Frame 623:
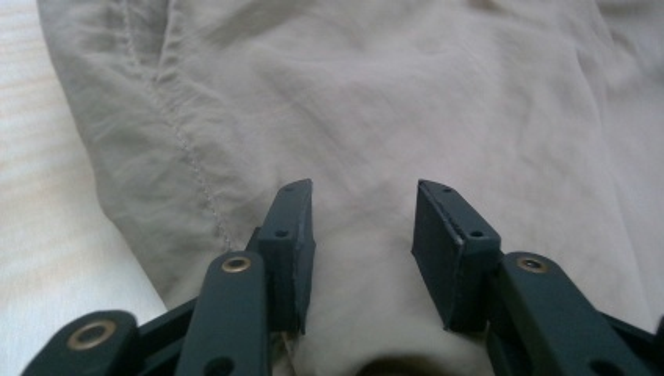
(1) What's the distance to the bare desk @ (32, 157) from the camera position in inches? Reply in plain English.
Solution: Seen from the camera, the bare desk @ (32, 157) lies at a depth of 4.1 inches.
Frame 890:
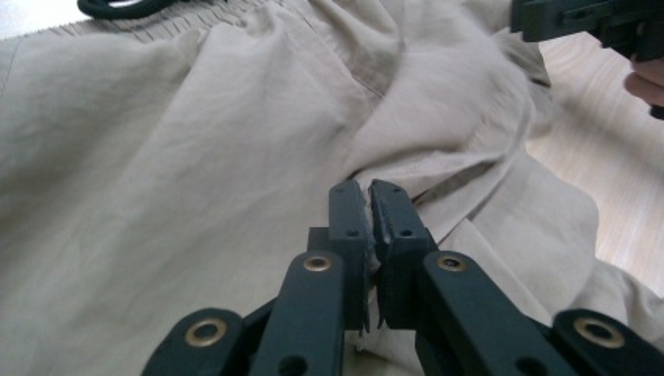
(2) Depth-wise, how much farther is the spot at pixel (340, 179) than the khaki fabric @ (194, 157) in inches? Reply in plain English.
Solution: The spot at pixel (340, 179) is farther from the camera than the khaki fabric @ (194, 157) by 1.4 inches.
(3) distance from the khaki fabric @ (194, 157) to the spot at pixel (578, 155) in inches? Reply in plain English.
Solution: The distance separating the khaki fabric @ (194, 157) and the spot at pixel (578, 155) is roughly 10.8 inches.
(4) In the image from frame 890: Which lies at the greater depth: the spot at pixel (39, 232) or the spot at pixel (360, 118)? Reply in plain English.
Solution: Of the spot at pixel (39, 232) and the spot at pixel (360, 118), the one with the larger depth is the spot at pixel (360, 118).
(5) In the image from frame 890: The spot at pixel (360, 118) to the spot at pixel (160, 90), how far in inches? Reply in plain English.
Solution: The real-world distance between the spot at pixel (360, 118) and the spot at pixel (160, 90) is approximately 3.8 inches.
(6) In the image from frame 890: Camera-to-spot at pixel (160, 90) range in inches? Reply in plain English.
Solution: Relative to the camera, the spot at pixel (160, 90) sits at a depth of 5.2 inches.
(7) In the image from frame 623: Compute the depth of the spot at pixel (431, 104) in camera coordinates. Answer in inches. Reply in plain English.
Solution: The camera's distance to the spot at pixel (431, 104) comes out to 6.8 inches.
